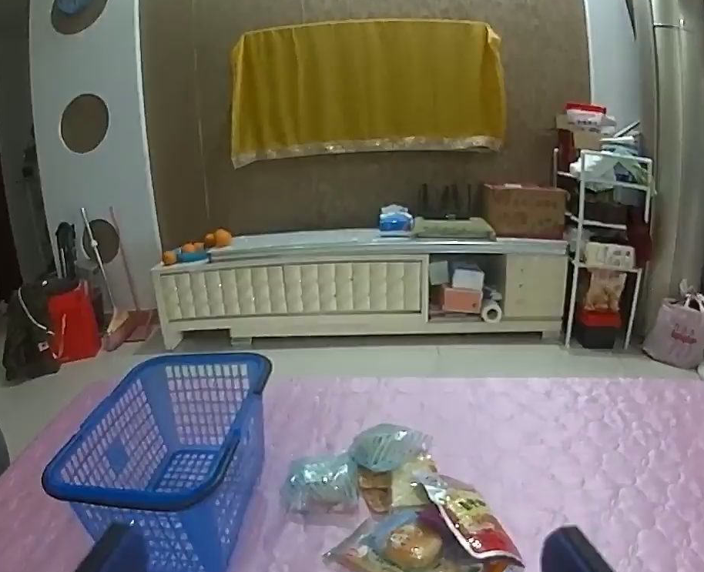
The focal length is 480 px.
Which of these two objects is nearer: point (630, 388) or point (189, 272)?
point (630, 388)

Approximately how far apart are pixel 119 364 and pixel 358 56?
1.594 meters

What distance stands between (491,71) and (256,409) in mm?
1773

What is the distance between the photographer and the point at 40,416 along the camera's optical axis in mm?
1424

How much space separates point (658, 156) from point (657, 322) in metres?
0.664

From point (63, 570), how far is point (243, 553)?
7.28 inches

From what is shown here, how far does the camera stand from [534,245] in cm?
168.9

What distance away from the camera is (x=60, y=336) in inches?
70.31

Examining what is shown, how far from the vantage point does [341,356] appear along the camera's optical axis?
1.712 m

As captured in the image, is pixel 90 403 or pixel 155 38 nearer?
pixel 90 403

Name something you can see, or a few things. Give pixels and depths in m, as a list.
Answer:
- empty blue plastic basket [165, 454]: 0.500 m
- white TV cabinet [364, 292]: 1.783 m
- pink-covered table [611, 469]: 0.463 m

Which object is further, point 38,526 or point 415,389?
point 415,389

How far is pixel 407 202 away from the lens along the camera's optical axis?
200.2 centimetres

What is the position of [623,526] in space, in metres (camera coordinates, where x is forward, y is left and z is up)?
(0.374, -0.282, -0.227)

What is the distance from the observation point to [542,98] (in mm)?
1809

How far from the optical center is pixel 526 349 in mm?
1717

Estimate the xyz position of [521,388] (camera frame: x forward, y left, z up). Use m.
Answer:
(0.649, -0.251, -0.142)

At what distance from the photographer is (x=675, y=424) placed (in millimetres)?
536
